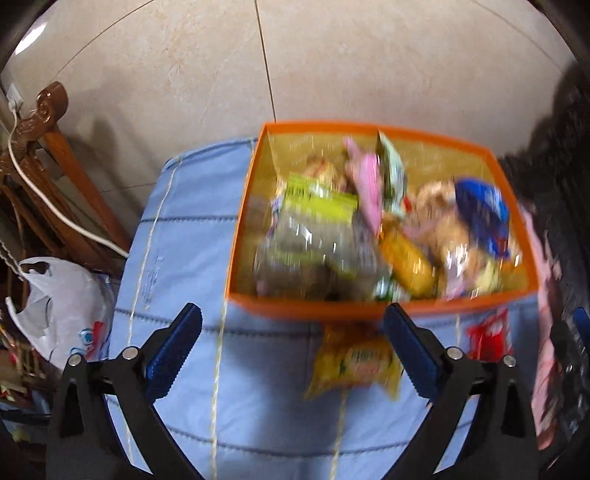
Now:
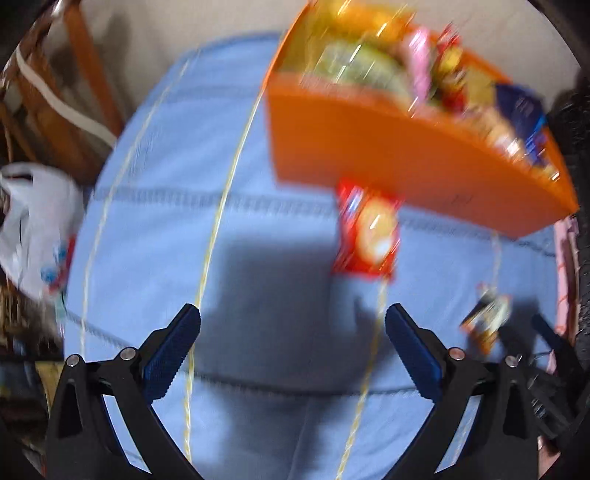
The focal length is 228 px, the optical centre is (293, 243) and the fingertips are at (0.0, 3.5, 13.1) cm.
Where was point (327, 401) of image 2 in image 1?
[309, 459]
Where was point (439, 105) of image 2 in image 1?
[392, 223]
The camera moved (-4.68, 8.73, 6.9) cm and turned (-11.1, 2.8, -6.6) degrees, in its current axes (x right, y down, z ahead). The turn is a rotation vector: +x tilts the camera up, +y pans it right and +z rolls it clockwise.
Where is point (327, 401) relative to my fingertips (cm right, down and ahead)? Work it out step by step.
In image 1: (309, 459)
Lens distortion: too large to triangulate
Depth by eye ~ 16.0 cm
Right of the camera ~ 3.0 cm
Down from the camera ~ 13.6 cm
Offset = (right, down, depth) - fingertips = (3.0, 13.6, 16.0) - (0.0, 3.5, 13.1) = (3.0, 10.1, 2.9) cm
Between the fingers? no
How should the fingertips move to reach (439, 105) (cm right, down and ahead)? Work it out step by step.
In image 1: (392, 223)
Lens distortion: too large to triangulate
Depth by eye ~ 15.7 cm
Right of the camera ~ 14.4 cm
Down from the camera ~ -13.5 cm
Offset = (right, down, depth) - fingertips = (14.4, -13.5, 15.7) - (0.0, 3.5, 13.1) = (14.4, -17.0, 2.6) cm
Between the fingers? no
